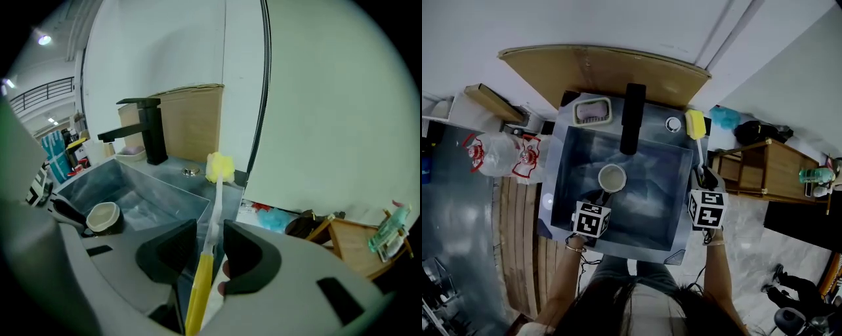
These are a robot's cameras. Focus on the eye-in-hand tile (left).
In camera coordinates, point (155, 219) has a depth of 25 centimeters.
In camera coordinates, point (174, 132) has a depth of 30 centimeters.
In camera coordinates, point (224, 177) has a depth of 18 centimeters.
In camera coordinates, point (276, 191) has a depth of 48 centimeters.
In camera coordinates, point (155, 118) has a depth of 21 centimeters.
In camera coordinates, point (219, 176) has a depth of 18 centimeters.
